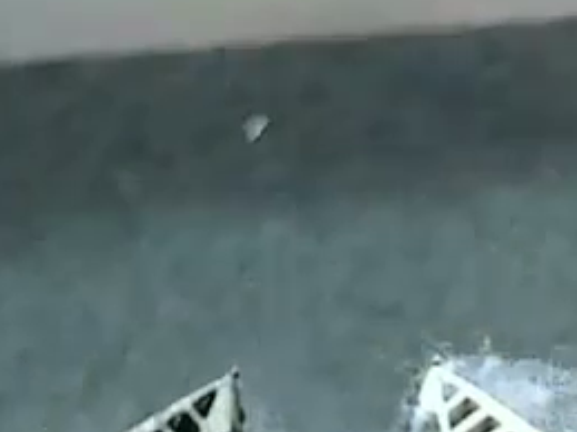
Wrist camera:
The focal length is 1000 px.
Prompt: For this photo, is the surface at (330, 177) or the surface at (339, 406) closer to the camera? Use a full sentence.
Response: Measured from the camera, the closer of the surface at (330, 177) and the surface at (339, 406) is the surface at (339, 406).

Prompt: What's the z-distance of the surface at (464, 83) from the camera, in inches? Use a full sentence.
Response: By my estimate, the surface at (464, 83) is 19.0in from the camera.

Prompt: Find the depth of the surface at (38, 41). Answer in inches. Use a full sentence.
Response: In camera coordinates, the surface at (38, 41) has a depth of 18.7in.

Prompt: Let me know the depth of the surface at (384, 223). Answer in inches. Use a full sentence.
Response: The distance from the camera to the surface at (384, 223) is 17.0in.

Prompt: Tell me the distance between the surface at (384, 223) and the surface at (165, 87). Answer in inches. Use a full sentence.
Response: A string stretched from the surface at (384, 223) to the surface at (165, 87) would measure 4.9in.

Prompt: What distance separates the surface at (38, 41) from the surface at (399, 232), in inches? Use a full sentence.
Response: The straight-line distance between the surface at (38, 41) and the surface at (399, 232) is 7.6in.

